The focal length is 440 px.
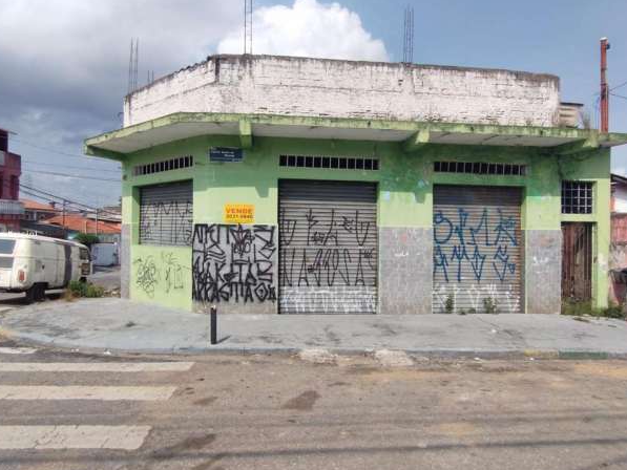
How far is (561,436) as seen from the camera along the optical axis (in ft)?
14.6

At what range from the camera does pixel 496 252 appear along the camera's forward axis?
1120 cm

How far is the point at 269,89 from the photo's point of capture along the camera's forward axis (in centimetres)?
1029

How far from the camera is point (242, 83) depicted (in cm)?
1022

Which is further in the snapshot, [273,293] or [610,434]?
[273,293]

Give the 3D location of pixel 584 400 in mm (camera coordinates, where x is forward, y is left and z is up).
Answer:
(5567, -3347, -2042)

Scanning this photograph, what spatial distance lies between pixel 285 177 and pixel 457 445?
7286 mm

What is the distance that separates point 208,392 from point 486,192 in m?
8.61

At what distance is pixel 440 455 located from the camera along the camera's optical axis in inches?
156

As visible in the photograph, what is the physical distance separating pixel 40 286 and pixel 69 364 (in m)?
7.67

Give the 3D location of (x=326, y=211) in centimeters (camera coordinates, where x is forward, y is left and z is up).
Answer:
(1076, -30, 58)

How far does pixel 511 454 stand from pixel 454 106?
341 inches

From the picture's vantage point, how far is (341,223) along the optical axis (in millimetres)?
10785

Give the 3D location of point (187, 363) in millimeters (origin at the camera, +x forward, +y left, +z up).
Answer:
(6854, 1953, -1989)

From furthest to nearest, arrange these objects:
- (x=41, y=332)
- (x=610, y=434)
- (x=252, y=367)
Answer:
(x=41, y=332), (x=252, y=367), (x=610, y=434)

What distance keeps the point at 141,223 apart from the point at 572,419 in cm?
1103

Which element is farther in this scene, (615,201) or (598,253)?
(615,201)

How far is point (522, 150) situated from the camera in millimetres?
11055

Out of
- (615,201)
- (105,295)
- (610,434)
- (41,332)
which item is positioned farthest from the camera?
(615,201)

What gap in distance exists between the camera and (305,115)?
990 centimetres

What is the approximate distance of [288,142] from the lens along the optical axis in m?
10.3

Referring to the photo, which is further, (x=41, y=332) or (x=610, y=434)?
(x=41, y=332)

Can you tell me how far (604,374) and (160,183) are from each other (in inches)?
406
